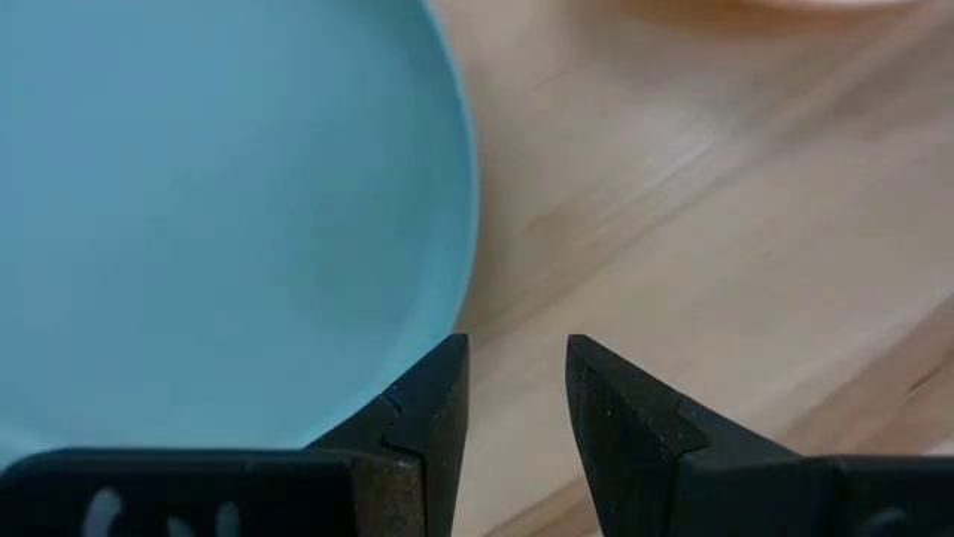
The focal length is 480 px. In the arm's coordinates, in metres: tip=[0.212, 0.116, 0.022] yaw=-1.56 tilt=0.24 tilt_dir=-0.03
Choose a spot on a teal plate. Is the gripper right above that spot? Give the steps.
Teal plate: pixel (209, 194)
Where the gripper would land: (513, 322)
Offset right in the image ≈ -0.087 m
Offset up in the image ≈ 0.039 m
Image right, in the arm's axes = (cos(yaw), sin(yaw)) = (cos(-1.56), sin(-1.56)) = (0.011, -1.000)
Image up, in the arm's axes = (-sin(yaw), cos(yaw)) = (1.000, 0.011)
Move = offset right × image right + offset up × image up = -0.087 × (0.011, -1.000) + 0.039 × (1.000, 0.011) = (0.038, 0.087) m
New position = tip + move = (0.212, 0.116) + (0.038, 0.087) = (0.250, 0.203) m
Distance to move = √(0.038² + 0.087²) = 0.095 m
Lined up (within 0.02 m)? 0.095 ≥ 0.02, so no
